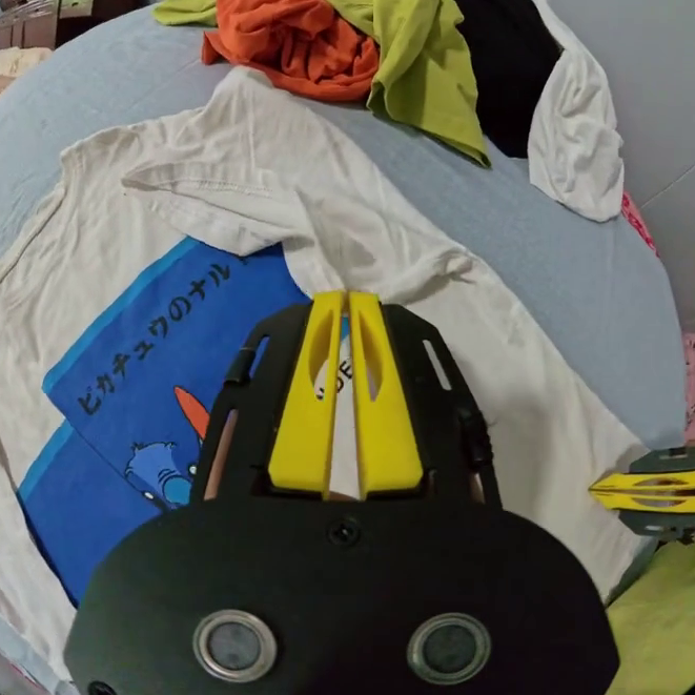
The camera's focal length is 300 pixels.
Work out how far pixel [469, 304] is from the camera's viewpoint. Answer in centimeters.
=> About 23.6 centimeters.
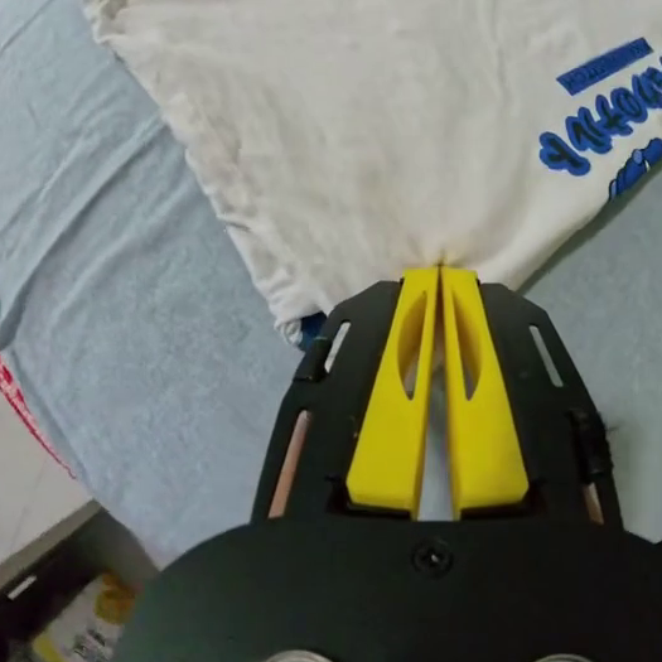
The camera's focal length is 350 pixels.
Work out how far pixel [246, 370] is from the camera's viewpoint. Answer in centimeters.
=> About 18.3 centimeters.
